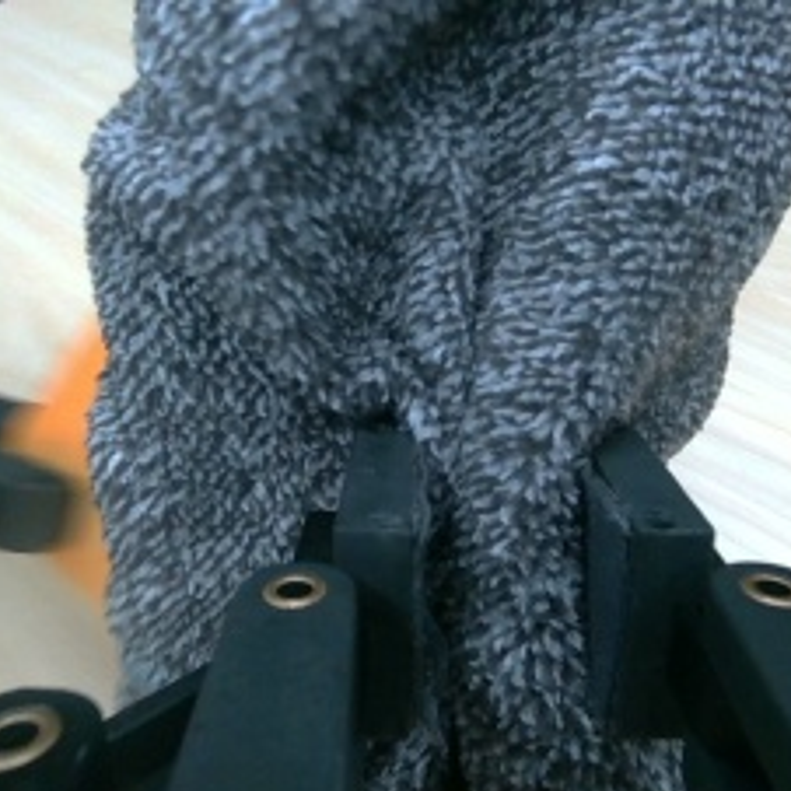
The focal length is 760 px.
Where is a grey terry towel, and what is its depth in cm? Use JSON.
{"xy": [442, 197], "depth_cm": 8.9}
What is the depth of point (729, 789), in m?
0.07
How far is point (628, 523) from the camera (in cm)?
7.4
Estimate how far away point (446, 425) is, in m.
0.09
